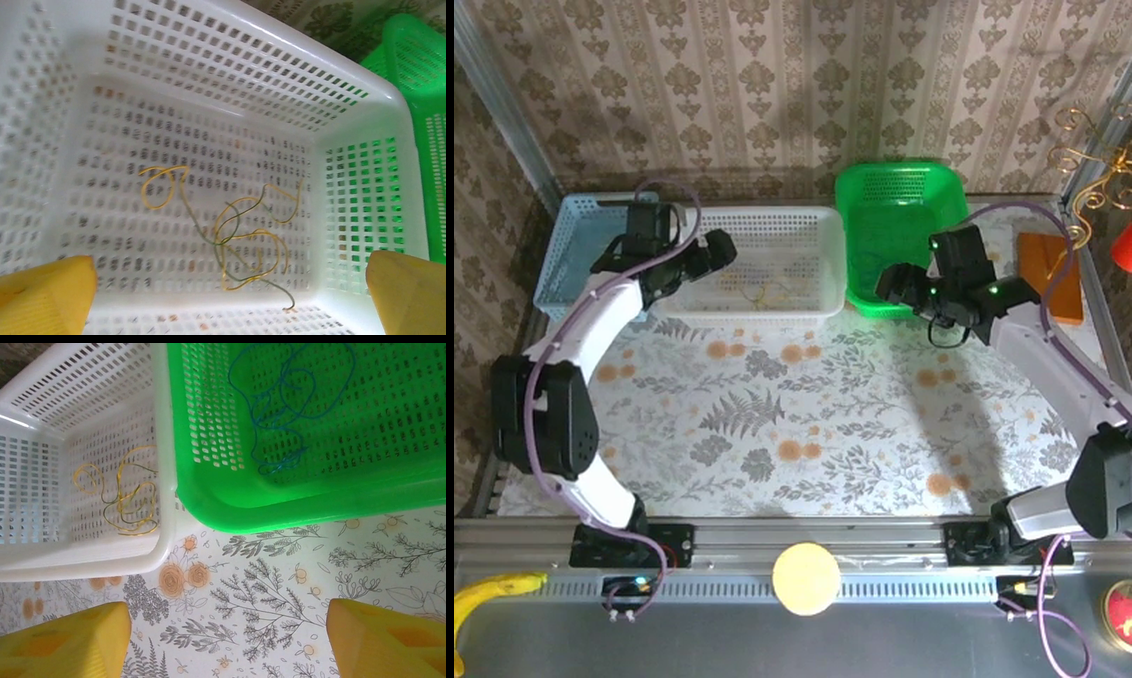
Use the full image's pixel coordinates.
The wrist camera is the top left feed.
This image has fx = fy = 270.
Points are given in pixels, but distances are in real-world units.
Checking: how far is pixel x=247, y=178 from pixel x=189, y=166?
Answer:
Roughly 67 mm
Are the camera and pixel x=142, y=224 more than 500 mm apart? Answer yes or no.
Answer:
No
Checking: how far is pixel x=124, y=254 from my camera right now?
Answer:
Roughly 223 mm
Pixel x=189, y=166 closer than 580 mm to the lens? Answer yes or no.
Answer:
Yes
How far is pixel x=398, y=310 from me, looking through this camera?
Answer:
Roughly 78 mm
